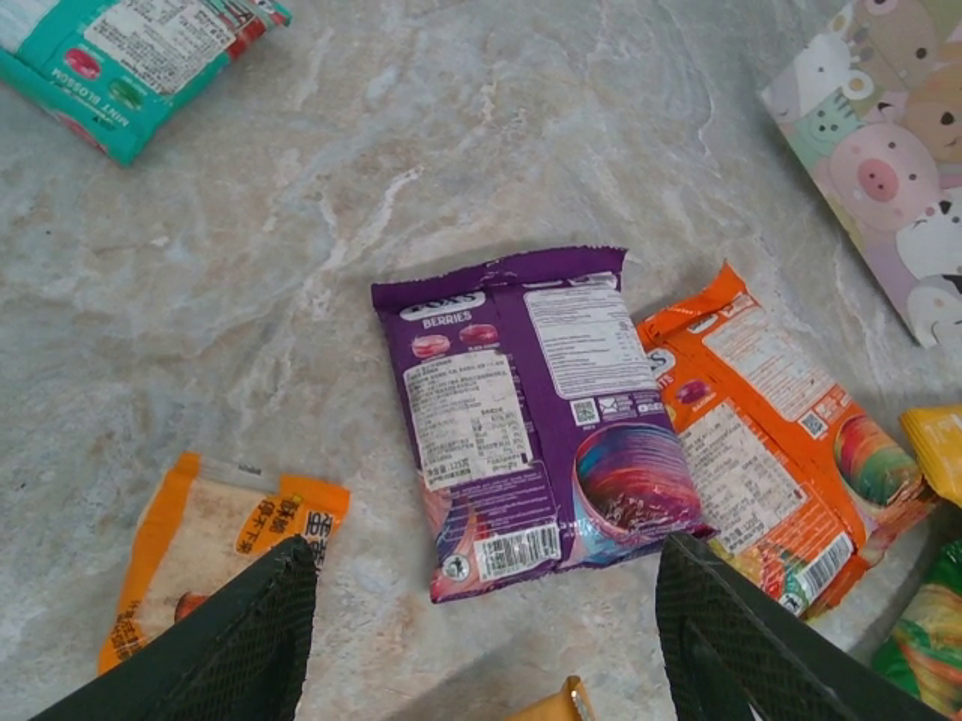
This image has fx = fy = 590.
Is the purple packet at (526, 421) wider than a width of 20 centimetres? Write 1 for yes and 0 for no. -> 0
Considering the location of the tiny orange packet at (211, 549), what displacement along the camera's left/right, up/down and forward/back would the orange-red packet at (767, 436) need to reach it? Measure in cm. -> left 24.9, then down 3.7, then back 6.0
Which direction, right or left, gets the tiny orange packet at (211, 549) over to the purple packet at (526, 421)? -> right
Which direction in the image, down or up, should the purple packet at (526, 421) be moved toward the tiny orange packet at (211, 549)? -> down
